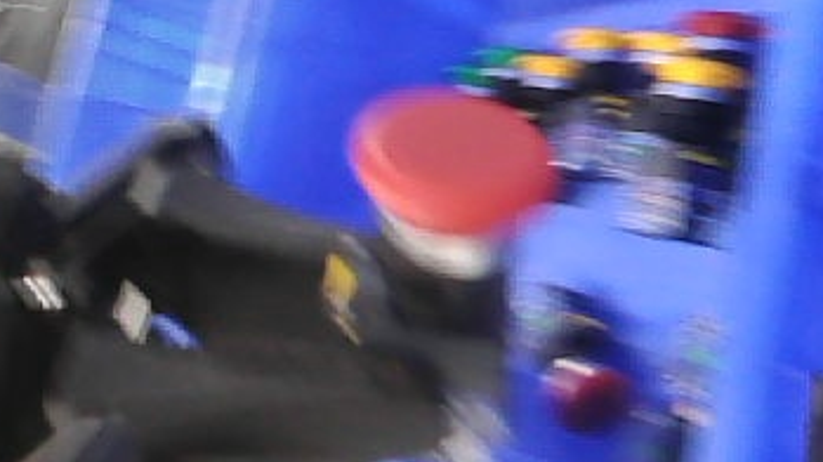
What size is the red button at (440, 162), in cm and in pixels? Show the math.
Actual size ≈ 3.6 cm
Endpoints: (354, 162), (550, 162)
Size in pixels = 550 - 354 = 196 px
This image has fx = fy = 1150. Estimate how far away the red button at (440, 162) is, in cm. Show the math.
Depth = focal length * actual size / size in pixels = 1150 * 3.6 / 196 = 21.1 cm
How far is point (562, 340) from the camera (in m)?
0.556
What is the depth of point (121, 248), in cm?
25.0
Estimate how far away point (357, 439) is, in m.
0.231
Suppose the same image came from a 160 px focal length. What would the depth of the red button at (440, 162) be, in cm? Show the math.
Depth = focal length * actual size / size in pixels = 160 * 3.6 / 196 = 2.9 cm
